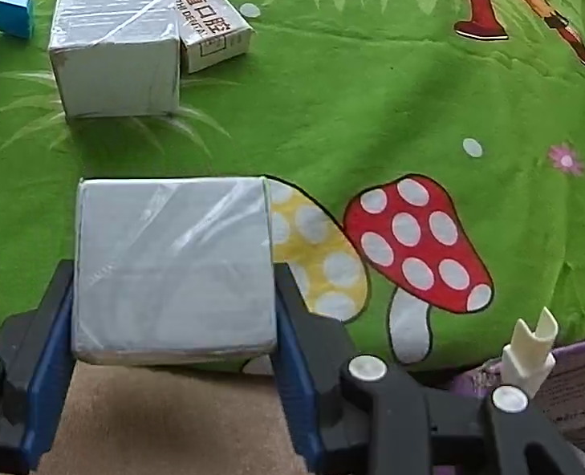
In this image, which is closer: the grey wrapped box at pixel (174, 266) or the point at (249, 64)? Reply in plain English. It's the grey wrapped box at pixel (174, 266).
How distant is the point at (82, 104) from the point at (252, 159)? Roughly is fine. Reply in plain English. Straight line: 7 centimetres.
Is the point at (230, 326) set back farther from the camera than the point at (252, 159)? (Y/N) N
How far away from the viewer does the point at (129, 457) sit? Roughly is fine. Reply in plain English. That's 12 centimetres.
Along the viewing direction, how far away is the point at (390, 464)? Roughly is fine. Reply in plain English. I'd estimate 7 centimetres.
Need to know if the point at (82, 104) is further from the camera than the point at (497, 38). (Y/N) N
